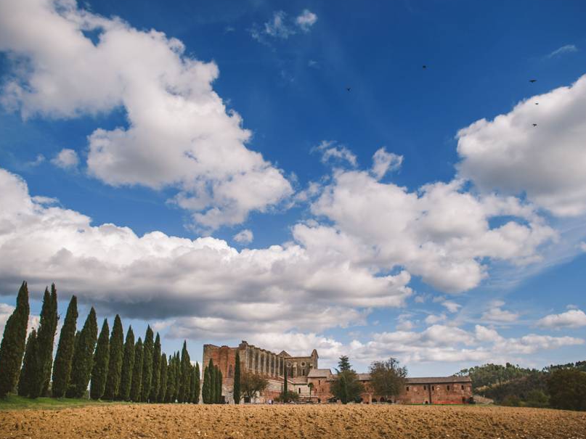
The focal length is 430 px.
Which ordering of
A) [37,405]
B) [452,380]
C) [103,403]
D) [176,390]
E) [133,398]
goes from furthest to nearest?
1. [452,380]
2. [176,390]
3. [133,398]
4. [103,403]
5. [37,405]

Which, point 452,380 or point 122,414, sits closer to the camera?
point 122,414

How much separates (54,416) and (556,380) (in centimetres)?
5126

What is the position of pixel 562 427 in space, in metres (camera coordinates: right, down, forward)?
(15.81, 12.17, 24.94)

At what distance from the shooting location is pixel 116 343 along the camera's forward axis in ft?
137

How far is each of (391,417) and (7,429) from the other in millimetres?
19868

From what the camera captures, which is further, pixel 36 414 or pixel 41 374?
pixel 41 374

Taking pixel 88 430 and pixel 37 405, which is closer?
pixel 88 430

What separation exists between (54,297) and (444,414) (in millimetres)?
30288

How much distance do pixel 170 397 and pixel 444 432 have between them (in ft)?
124

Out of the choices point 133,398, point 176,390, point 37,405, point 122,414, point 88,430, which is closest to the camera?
point 88,430

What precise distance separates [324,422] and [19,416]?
50.4ft

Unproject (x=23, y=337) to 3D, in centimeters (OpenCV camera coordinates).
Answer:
(-1911, 841, 3148)

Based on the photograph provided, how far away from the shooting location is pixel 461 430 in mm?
22744

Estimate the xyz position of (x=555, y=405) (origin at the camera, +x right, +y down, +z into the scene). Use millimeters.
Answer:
(30208, 21422, 48884)

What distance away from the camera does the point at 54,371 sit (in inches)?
1371

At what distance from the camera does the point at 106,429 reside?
2065cm

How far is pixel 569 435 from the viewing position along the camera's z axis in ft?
74.5

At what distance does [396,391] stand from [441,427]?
45.5 m

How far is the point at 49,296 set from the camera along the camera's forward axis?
34.9 metres

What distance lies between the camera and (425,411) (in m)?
30.0

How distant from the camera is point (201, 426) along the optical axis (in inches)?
876

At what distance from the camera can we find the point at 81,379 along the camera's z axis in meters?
37.3
